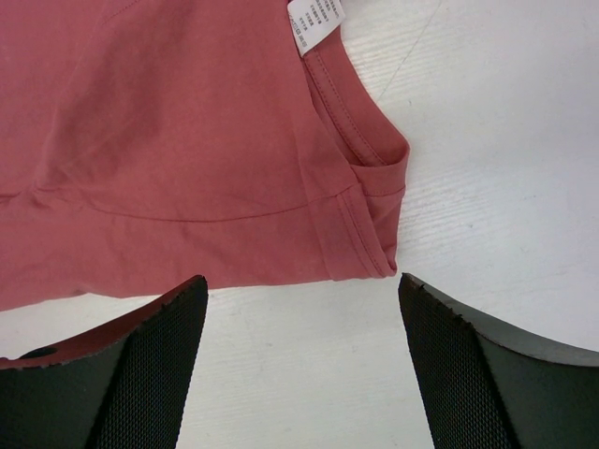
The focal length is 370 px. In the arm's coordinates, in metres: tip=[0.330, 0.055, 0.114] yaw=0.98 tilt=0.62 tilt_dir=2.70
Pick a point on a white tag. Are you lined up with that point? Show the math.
White tag: at (314, 19)
Spot straight below the gripper: (319, 223)
Offset right in the picture ≈ -0.003 m
Offset up in the picture ≈ 0.114 m
Picture right, in the arm's axes = (cos(yaw), sin(yaw)) = (cos(0.98), sin(0.98)) = (0.557, 0.830)
Picture up, in the arm's axes = (-sin(yaw), cos(yaw)) = (-0.830, 0.557)
Move = offset right × picture right + offset up × picture up = -0.003 × (0.557, 0.830) + 0.114 × (-0.830, 0.557) = (-0.096, 0.061) m
New position = tip + move = (0.330, 0.055) + (-0.096, 0.061) = (0.234, 0.116) m
Distance to move = √((-0.096)² + 0.061²) = 0.114 m
Lined up (within 0.02 m)? 0.114 ≥ 0.02, so no
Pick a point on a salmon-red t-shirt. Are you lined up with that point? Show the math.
Salmon-red t-shirt: at (175, 144)
Spot straight below the gripper: (319, 223)
Offset right in the picture ≈ -0.096 m
Offset up in the picture ≈ 0.048 m
Picture right, in the arm's axes = (cos(yaw), sin(yaw)) = (cos(0.98), sin(0.98)) = (0.557, 0.830)
Picture up, in the arm's axes = (-sin(yaw), cos(yaw)) = (-0.830, 0.557)
Move = offset right × picture right + offset up × picture up = -0.096 × (0.557, 0.830) + 0.048 × (-0.830, 0.557) = (-0.093, -0.053) m
New position = tip + move = (0.330, 0.055) + (-0.093, -0.053) = (0.237, 0.002) m
Distance to move = √((-0.093)² + (-0.053)²) = 0.107 m
Lined up (within 0.02 m)? 0.107 ≥ 0.02, so no
